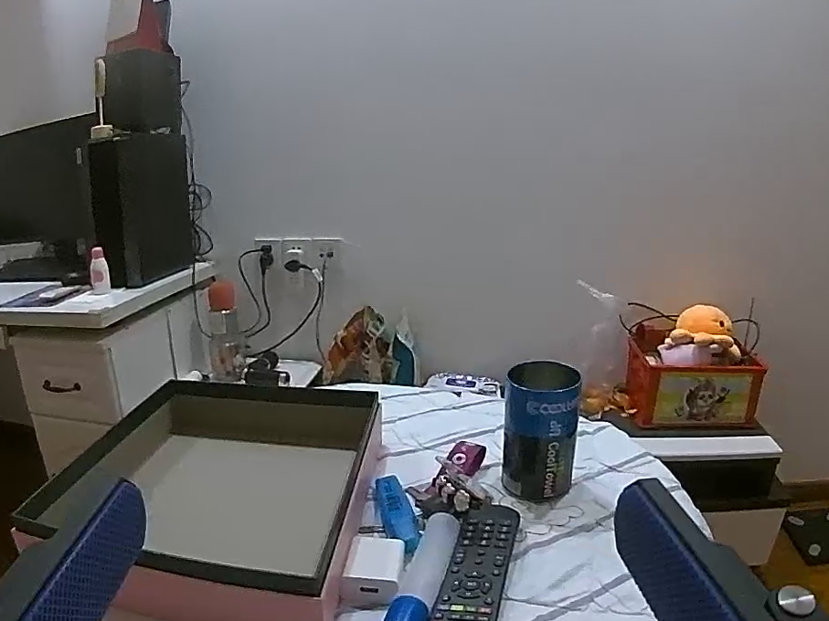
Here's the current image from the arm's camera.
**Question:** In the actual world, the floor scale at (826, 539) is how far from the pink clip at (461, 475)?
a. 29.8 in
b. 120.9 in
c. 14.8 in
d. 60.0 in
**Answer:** d. 60.0 in

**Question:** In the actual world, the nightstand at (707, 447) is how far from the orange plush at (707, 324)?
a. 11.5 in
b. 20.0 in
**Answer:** a. 11.5 in

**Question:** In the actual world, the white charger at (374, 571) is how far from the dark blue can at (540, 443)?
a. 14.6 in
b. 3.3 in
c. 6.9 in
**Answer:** c. 6.9 in

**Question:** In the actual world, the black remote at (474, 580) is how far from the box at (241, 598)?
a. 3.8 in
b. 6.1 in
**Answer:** b. 6.1 in

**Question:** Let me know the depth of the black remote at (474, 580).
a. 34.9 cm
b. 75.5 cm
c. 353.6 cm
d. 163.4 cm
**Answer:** a. 34.9 cm

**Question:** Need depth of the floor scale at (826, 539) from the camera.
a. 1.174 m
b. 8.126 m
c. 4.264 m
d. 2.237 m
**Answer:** a. 1.174 m

